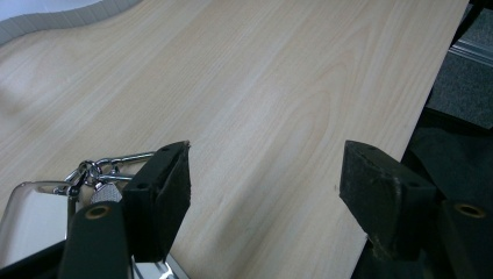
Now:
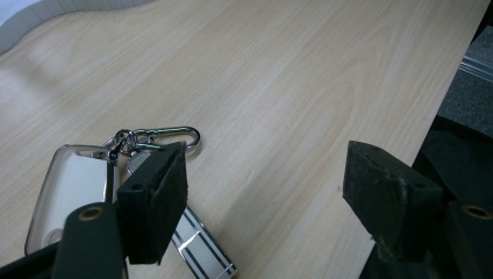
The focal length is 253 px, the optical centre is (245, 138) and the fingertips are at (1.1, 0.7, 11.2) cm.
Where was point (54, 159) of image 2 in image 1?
[11, 199]
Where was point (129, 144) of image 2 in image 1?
[93, 177]
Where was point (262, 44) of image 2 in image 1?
[233, 55]
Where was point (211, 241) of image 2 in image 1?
out of view
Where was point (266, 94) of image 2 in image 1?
[238, 110]
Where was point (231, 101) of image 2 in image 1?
[202, 120]
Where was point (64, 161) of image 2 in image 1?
[23, 199]
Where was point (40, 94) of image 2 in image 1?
[0, 125]
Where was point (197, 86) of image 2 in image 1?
[165, 106]
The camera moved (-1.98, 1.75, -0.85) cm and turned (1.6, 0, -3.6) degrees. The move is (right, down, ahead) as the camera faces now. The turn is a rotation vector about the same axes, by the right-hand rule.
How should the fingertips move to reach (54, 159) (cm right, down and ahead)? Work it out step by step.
Same point in image 1: (11, 199)
Lens distortion: small
Corrected for the turn = (11, 199) rotated by (-1.6, 0, 3.6) degrees = (6, 192)
Disparity in x = 6 - 54 = -48 px
Pixels from centre = 6 - 245 = -239 px
Depth = (focal length * move right - pixels from centre * move ahead) / disparity = (253 * (-1.98) - (-239) * (-0.85)) / (-48) = (-500.94 - 203.15) / (-48) = -704.09 / (-48) = 14.7 cm
Right of the camera ~ -11.3 cm
Down from the camera ~ 1.2 cm
From the fingertips = (right, down, depth) - fingertips = (-11.3, 1.2, 14.7) - (1.1, 0.7, 11.2) = (-12.4, 0.5, 3.5) cm
Between the fingers? no
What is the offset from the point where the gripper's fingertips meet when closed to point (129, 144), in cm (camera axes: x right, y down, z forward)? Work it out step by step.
Same point in image 1: (93, 177)
Lens distortion: small
Corrected for the turn = (93, 177) rotated by (-1.6, 0, 3.6) degrees = (90, 175)
Disparity in x = 90 - 129 = -39 px
Pixels from centre = 90 - 245 = -155 px
Depth = (focal length * move right - pixels from centre * move ahead) / disparity = (253 * (-1.98) - (-155) * (-0.85)) / (-39) = (-500.94 - 131.75) / (-39) = -632.69 / (-39) = 16.2 cm
Right of the camera = (x - centre x) * depth / focal length = (129 - 245) * 16.2 / 253 = -7.4 cm
Down from the camera = (y - centre y) * depth / focal length = (144 - 138) * 16.2 / 253 = 0.4 cm
From the fingertips = (right, down, depth) - fingertips = (-7.4, 0.4, 16.2) - (1.1, 0.7, 11.2) = (-8.5, -0.3, 5.0) cm
Between the fingers? no
